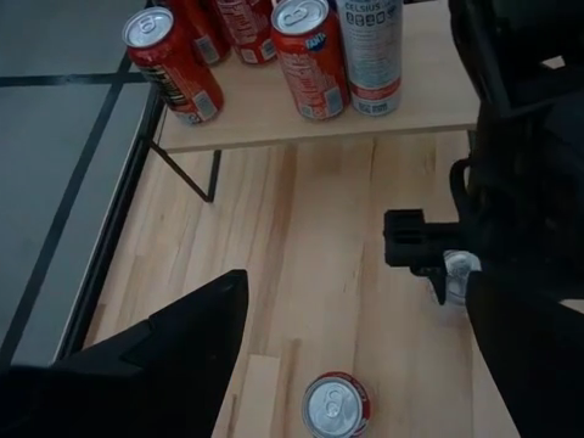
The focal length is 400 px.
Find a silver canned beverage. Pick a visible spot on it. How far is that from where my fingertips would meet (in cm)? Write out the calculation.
Where the fingertips would meet: at (361, 291), depth ≈ 11.0 cm
Silver canned beverage: at (375, 99), depth ≈ 41.9 cm
Forward = object depth - fingertip depth = 41.9 - 11.0 = 30.9 cm
Right of the fingertips ≈ 4.3 cm
Down from the fingertips ≈ -15.0 cm
Straight-line distance = sqrt(forward^2 + right^2 + down^2) = sqrt(30.9^2 + 4.3^2 + (-15.0)^2) = 34.6 cm
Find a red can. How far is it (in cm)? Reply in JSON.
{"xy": [304, 22], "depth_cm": 35.6}
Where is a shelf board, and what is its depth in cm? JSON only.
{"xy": [258, 121], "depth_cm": 47.3}
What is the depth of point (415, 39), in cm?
48.5
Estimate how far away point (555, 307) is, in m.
0.08
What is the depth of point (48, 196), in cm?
176.1
